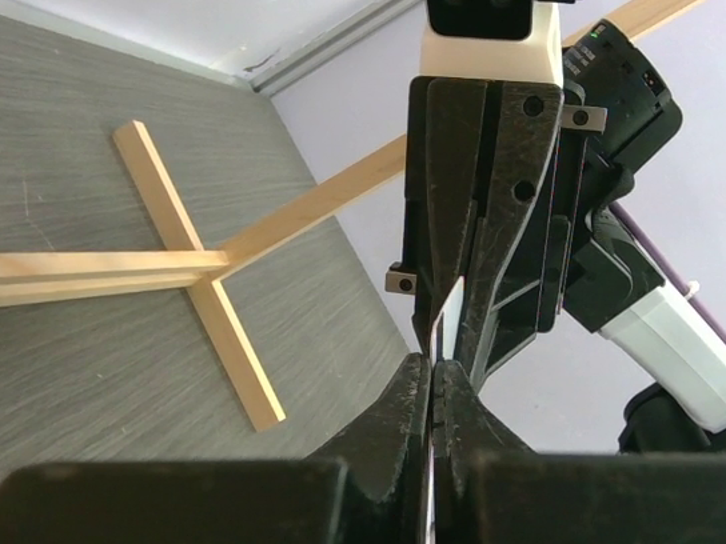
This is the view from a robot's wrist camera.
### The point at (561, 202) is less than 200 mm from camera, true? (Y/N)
N

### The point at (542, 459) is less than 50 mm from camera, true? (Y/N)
Y

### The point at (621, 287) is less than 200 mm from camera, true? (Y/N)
N

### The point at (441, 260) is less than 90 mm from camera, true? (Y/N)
N

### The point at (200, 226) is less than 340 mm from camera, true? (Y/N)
N

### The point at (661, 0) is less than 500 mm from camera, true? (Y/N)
Y

